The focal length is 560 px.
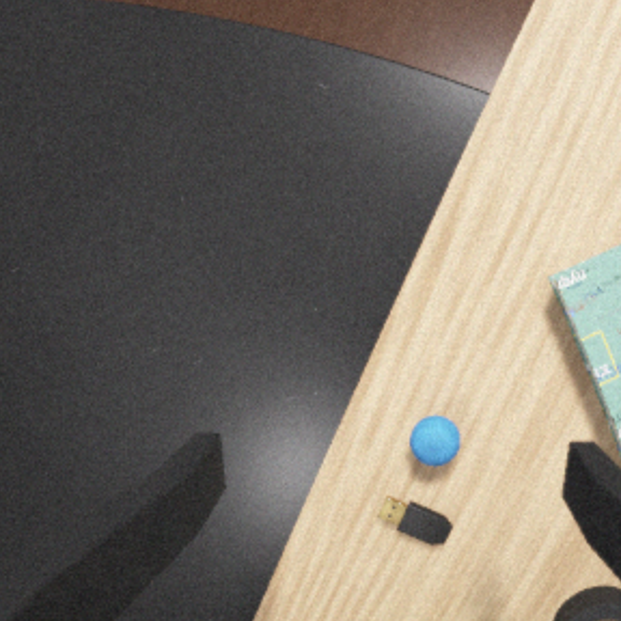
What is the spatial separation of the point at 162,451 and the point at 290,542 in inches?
3.57

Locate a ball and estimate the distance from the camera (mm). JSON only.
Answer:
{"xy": [434, 440], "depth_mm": 250}

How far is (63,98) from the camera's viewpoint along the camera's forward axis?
12.84 inches

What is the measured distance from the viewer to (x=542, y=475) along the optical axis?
26.0 centimetres

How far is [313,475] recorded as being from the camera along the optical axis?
0.29m

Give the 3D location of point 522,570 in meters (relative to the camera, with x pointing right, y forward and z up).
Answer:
(0.112, 0.264, -0.139)

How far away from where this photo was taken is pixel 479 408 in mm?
267

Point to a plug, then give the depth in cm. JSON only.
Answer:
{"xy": [417, 520], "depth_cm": 27.1}

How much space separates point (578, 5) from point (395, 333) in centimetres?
20.2

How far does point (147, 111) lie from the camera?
30.9 cm

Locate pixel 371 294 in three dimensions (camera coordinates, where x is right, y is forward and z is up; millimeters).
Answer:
(31, 279, 8)

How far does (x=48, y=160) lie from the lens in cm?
33.0

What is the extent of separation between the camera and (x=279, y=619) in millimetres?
303

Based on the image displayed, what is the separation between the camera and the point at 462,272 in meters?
0.27
